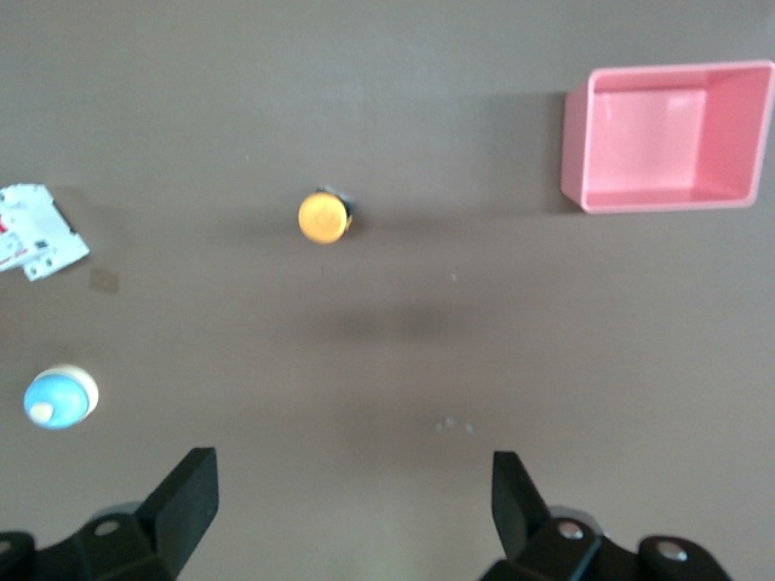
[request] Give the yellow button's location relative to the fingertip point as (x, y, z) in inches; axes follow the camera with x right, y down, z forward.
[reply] (-1.7, -4.7, 8.4)
